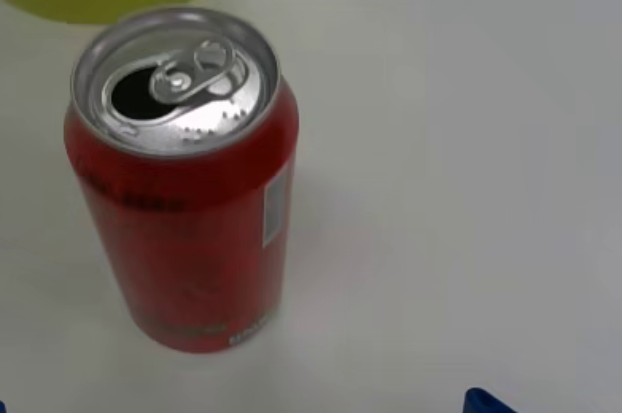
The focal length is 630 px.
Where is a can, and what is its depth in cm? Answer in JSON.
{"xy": [185, 154], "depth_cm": 14.8}
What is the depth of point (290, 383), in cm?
24.4
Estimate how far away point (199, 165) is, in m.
0.15
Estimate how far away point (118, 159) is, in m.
0.15
